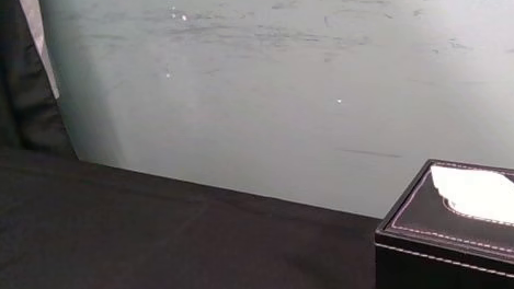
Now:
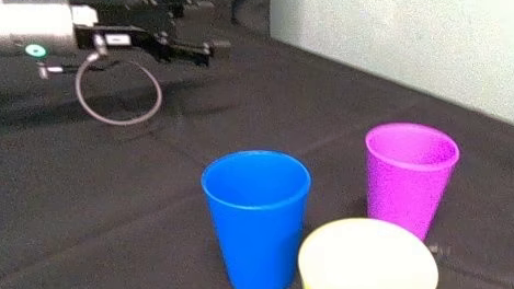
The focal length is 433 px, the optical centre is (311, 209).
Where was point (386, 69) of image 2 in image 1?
[206, 151]
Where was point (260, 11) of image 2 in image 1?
[51, 126]
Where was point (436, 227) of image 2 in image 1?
out of view
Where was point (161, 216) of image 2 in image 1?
out of view
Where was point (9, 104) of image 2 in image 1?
out of view
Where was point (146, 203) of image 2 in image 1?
out of view
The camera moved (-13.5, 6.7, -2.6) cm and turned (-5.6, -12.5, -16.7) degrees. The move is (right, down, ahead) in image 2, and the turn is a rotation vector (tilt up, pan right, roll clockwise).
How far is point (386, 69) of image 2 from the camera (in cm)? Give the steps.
In image 1: (206, 151)
Lens distortion: small
With the camera's turn undone = (206, 151) rotated by (5.6, 12.5, 16.7) degrees = (327, 95)
Shift in x = 327 - 386 = -59 px
Pixels from centre = 327 - 311 = 16 px
Depth = (focal length · move right - pixels from centre · move ahead) / shift = (433 · (-13.5) - 16 · (-2.6)) / (-59) = (-5845.5 - (-41.6)) / (-59) = -5803.9 / (-59) = 98.4 cm
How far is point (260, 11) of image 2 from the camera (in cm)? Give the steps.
In image 1: (51, 126)
Lens distortion: small
With the camera's turn undone = (51, 126) rotated by (5.6, 12.5, 16.7) degrees = (197, 37)
Shift in x = 197 - 260 = -63 px
Pixels from centre = 197 - 311 = -114 px
Depth = (focal length · move right - pixels from centre · move ahead) / shift = (433 · (-13.5) - (-114) · (-2.6)) / (-63) = (-5845.5 - 296.4) / (-63) = -6141.9 / (-63) = 97.5 cm
